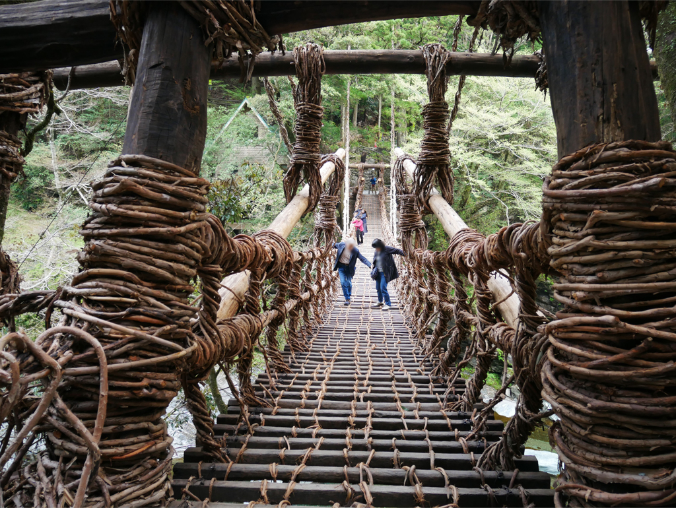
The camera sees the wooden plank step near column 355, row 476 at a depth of 2.29 metres.
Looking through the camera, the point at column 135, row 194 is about 1.71 metres away.
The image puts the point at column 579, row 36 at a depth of 1.75 metres.
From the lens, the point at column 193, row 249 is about 1.80 metres away.
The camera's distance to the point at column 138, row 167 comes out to 1.73 metres.
